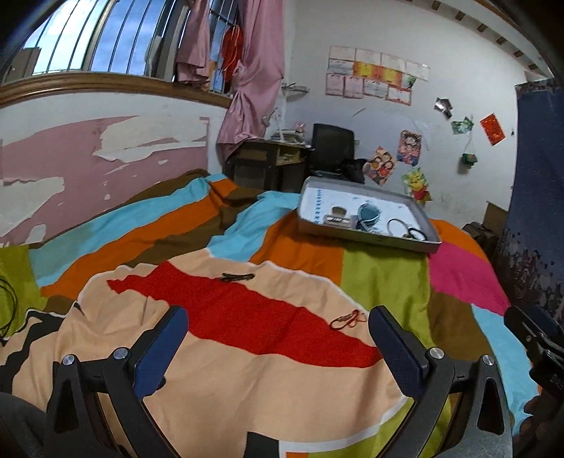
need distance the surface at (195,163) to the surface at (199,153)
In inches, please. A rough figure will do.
About 3 in apart.
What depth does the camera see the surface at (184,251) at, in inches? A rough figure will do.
I'd estimate 21 in.
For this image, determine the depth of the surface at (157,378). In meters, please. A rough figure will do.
About 0.07 m.
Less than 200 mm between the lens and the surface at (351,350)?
No
